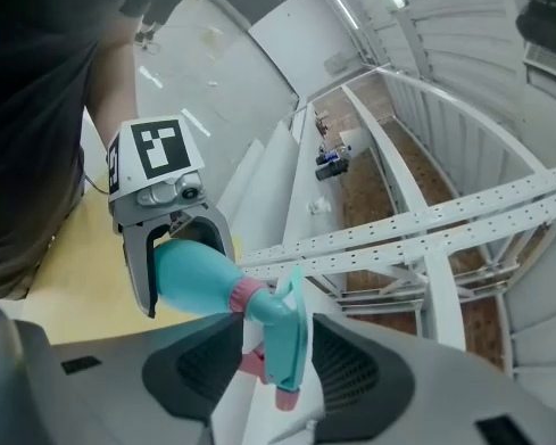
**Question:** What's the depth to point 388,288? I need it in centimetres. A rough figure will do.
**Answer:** Around 75 centimetres

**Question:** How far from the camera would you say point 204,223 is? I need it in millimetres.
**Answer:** Around 205 millimetres

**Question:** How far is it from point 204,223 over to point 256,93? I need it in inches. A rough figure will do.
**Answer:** Around 149 inches

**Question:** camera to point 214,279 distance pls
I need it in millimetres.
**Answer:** Around 131 millimetres

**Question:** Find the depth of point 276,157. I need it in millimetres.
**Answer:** Around 1643 millimetres

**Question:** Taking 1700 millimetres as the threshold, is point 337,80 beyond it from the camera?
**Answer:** Yes

